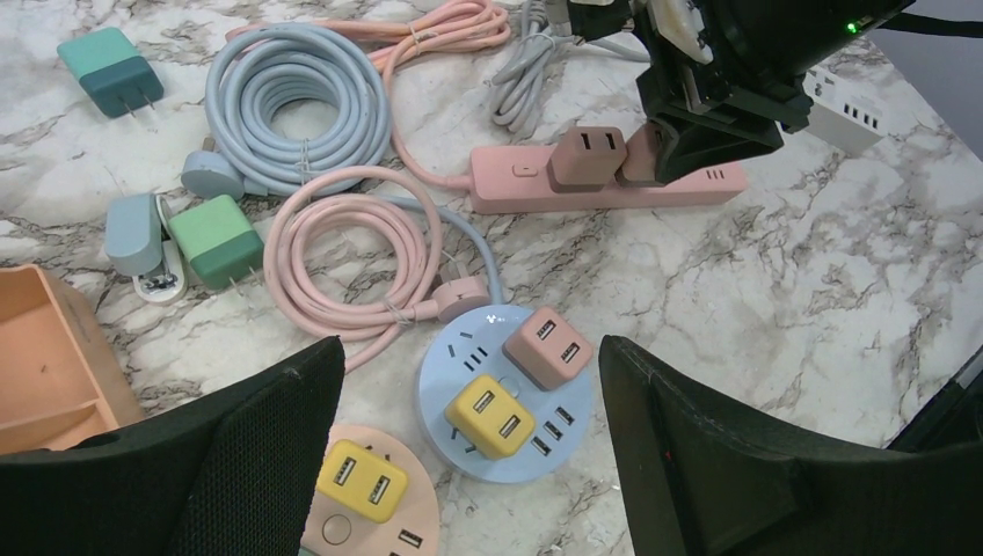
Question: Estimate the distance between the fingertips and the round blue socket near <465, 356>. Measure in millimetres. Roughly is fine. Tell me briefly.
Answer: My estimate: 159 mm.

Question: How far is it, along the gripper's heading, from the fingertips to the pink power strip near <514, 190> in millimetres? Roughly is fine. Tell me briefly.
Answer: Around 197 mm to go.

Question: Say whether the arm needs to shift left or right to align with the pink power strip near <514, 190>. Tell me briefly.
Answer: For the pink power strip near <514, 190>, it's right.

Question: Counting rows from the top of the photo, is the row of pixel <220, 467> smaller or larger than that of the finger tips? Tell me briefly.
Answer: The row number is larger for pixel <220, 467>.

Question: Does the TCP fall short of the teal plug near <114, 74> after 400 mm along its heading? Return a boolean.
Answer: false

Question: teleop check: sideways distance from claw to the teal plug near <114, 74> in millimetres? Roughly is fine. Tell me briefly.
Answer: Approximately 237 mm to the left.

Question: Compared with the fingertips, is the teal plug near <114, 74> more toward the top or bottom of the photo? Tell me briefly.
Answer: The teal plug near <114, 74> is closer to the top edge than the fingertips.

